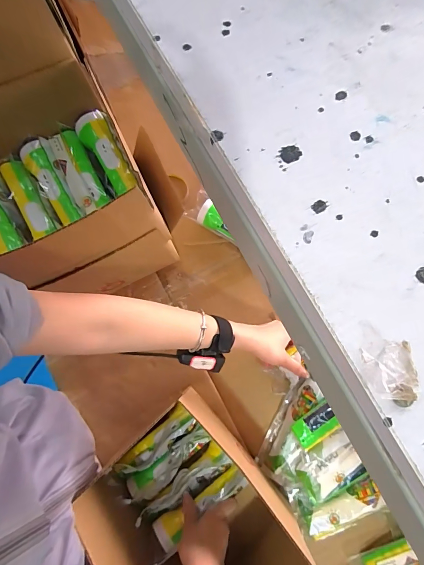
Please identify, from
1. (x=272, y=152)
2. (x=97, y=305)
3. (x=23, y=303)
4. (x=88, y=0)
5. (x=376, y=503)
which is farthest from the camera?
(x=88, y=0)

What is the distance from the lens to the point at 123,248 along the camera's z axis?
46.6 centimetres

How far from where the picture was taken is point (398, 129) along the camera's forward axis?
0.129m

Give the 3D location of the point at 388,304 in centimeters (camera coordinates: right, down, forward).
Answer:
(6.4, 0.8, 11.3)

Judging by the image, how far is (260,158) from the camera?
0.128 meters

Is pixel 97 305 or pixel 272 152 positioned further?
pixel 97 305

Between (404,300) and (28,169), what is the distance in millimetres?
501

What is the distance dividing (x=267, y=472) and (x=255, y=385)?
0.456 feet

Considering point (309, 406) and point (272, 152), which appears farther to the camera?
point (309, 406)

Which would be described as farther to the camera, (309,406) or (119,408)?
(119,408)

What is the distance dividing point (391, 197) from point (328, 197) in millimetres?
25

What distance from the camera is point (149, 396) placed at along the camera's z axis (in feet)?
1.979

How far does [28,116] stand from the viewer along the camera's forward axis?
0.430m

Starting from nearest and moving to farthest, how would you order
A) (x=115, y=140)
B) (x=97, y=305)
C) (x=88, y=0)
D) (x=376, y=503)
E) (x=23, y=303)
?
(x=23, y=303), (x=97, y=305), (x=115, y=140), (x=376, y=503), (x=88, y=0)

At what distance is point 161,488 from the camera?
0.518m

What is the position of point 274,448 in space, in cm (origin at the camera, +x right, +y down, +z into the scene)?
(11.1, 29.1, 56.4)

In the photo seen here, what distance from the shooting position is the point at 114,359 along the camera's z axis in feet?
2.018

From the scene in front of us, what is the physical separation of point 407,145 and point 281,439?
21.57 inches

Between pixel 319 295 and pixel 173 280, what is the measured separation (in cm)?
54.7

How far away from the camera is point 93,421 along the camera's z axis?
23.82 inches

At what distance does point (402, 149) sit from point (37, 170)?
0.469 metres

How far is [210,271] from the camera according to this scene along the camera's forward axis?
64.8 cm

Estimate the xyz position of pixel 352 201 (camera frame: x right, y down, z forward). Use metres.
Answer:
(0.055, -0.032, 0.122)
